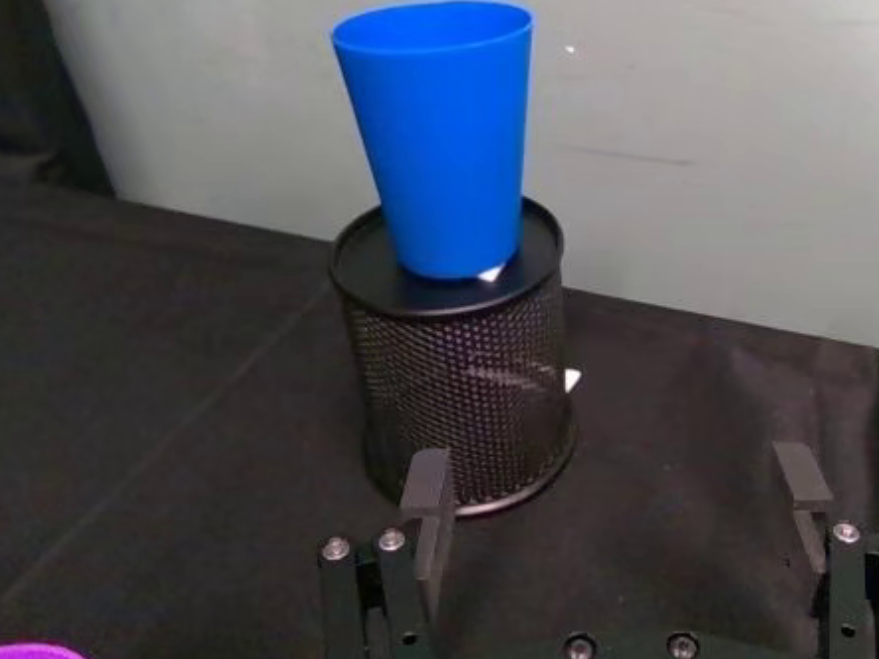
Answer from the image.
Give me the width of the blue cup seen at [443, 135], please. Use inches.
2.0 in
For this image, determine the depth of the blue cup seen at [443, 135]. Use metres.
0.234 m
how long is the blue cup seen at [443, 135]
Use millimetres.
97 mm
